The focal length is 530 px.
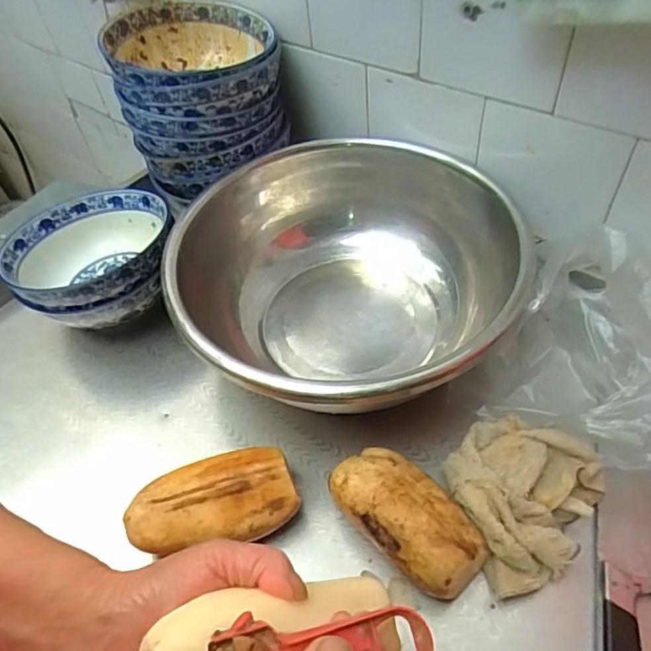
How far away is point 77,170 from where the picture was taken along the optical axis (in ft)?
4.880

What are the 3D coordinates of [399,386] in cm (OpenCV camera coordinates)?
(6.0, 4.9, 43.1)

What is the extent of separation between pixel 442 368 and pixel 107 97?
3.250 feet

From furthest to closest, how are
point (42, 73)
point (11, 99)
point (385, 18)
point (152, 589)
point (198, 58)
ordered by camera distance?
point (11, 99), point (42, 73), point (198, 58), point (385, 18), point (152, 589)

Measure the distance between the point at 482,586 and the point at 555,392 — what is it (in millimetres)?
211

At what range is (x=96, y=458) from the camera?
560 mm

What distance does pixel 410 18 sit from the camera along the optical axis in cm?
61.3

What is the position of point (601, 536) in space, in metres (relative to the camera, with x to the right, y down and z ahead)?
(0.235, 0.180, 0.455)

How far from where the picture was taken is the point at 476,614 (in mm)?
433

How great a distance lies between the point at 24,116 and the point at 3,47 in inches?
9.32

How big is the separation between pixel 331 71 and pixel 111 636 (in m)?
0.622

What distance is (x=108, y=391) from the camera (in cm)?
61.2

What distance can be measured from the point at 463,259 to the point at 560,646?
400mm

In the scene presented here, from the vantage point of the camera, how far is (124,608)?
262 millimetres

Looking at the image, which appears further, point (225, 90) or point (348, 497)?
point (225, 90)

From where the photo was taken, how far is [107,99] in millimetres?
1103

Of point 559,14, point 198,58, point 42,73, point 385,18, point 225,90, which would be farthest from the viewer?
point 42,73

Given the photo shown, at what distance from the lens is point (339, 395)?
0.433 m

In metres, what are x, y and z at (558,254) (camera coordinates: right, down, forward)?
(0.231, -0.071, 0.528)

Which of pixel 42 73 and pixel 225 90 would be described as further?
pixel 42 73

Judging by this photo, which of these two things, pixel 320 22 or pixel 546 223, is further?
pixel 320 22

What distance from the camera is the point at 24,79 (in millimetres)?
1281

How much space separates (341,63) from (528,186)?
26.7 centimetres
